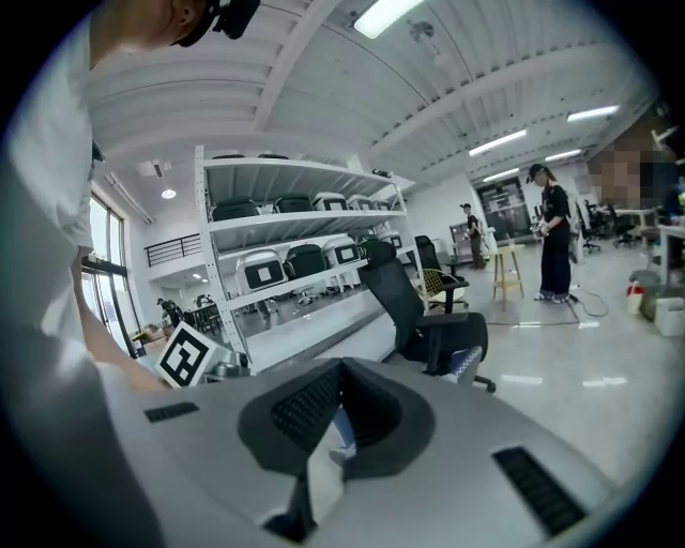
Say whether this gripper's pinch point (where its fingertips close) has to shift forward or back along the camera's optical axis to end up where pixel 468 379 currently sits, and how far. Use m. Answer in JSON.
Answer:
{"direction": "forward", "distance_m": 0.138}

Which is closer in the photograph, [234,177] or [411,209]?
[234,177]

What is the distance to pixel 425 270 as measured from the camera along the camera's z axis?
6.043ft

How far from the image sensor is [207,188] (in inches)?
34.43

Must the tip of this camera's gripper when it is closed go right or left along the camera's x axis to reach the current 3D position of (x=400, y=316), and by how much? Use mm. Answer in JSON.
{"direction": "right", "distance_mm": 363}

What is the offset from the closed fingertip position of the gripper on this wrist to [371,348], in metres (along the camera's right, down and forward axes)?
(0.274, 0.646, 1.373)

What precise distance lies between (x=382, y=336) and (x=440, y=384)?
5.629 ft

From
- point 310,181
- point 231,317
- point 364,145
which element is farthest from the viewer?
point 364,145

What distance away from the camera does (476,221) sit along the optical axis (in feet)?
10.270

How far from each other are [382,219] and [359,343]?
4.655 feet

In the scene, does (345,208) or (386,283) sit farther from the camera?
(345,208)

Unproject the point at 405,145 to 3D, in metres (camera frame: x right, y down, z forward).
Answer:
(1.143, -2.474, 2.447)

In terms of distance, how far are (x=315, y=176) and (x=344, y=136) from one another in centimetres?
149.1

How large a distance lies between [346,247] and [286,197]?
63.2 cm

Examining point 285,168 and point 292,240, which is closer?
point 285,168

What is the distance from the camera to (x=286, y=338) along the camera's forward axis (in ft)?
3.489

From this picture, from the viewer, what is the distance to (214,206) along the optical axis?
32.60 inches

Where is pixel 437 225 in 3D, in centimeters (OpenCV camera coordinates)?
(292.9, -161.1, 457.2)

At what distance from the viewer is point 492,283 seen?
2.291 metres

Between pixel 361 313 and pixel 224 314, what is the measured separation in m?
0.921

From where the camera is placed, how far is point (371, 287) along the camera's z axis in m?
0.945

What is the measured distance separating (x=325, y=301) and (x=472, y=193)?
17.147ft

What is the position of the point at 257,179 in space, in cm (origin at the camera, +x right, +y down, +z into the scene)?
(-66.5, -74.4, 104.3)

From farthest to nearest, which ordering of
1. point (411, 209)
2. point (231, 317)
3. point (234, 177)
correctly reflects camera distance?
1. point (411, 209)
2. point (234, 177)
3. point (231, 317)

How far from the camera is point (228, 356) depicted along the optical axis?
0.160 meters

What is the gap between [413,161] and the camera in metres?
3.078

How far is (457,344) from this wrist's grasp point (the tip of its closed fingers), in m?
0.989
